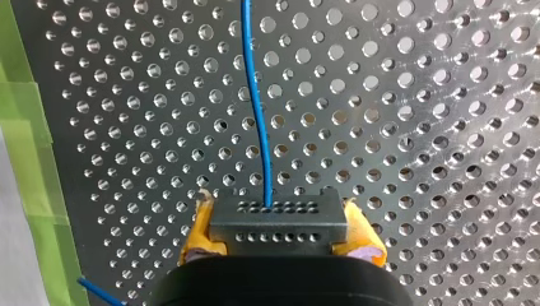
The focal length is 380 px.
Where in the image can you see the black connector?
[278,216]

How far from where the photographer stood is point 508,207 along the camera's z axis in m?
0.245

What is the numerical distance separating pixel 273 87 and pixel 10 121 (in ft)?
0.668

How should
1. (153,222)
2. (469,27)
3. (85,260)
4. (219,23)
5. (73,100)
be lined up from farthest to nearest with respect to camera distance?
(85,260)
(153,222)
(73,100)
(219,23)
(469,27)

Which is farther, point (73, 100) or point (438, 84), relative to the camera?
point (73, 100)

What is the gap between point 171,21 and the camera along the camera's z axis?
9.59 inches

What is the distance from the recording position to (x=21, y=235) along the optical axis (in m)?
0.329

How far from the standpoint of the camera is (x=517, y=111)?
0.226 meters

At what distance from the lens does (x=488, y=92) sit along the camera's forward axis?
22.5cm

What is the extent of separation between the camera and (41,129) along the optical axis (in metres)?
0.288

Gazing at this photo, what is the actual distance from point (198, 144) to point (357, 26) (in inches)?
5.10

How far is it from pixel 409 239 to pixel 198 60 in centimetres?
18.6

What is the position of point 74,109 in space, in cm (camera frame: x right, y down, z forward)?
(-14.2, -3.9, 27.7)

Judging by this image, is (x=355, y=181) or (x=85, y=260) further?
(x=85, y=260)

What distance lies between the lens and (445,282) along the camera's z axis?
0.271m

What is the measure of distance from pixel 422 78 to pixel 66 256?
1.012ft

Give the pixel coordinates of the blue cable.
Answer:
[257, 115]

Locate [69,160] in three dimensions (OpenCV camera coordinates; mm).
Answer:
(-154, -3, 293)

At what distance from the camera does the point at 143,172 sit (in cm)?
28.5
